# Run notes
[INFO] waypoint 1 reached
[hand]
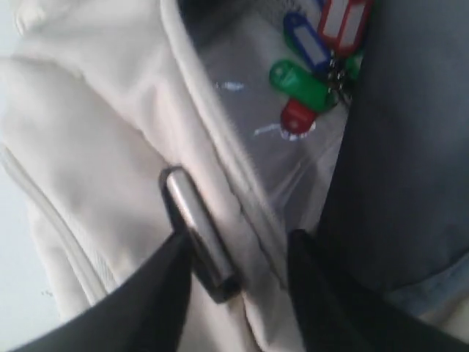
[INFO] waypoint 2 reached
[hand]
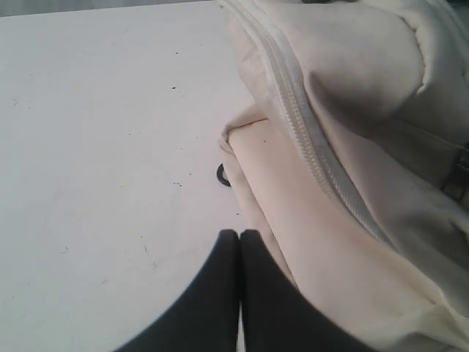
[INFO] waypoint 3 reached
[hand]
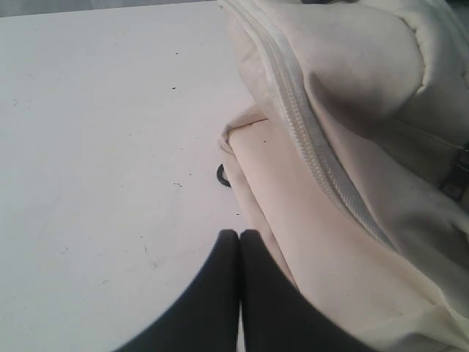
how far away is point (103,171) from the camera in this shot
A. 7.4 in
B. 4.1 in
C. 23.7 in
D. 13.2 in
D.
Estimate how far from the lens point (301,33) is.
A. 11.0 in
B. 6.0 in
B.
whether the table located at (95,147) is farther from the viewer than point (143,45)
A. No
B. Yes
A.
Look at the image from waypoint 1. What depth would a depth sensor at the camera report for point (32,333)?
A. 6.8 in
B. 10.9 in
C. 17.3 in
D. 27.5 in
B.
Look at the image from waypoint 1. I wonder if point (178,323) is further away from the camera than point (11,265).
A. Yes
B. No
B.
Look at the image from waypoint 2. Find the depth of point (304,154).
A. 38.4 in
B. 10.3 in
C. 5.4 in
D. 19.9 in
C.
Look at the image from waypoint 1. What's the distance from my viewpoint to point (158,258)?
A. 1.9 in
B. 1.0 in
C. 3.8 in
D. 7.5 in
C.
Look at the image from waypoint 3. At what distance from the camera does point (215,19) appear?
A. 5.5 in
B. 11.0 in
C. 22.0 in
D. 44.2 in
C.
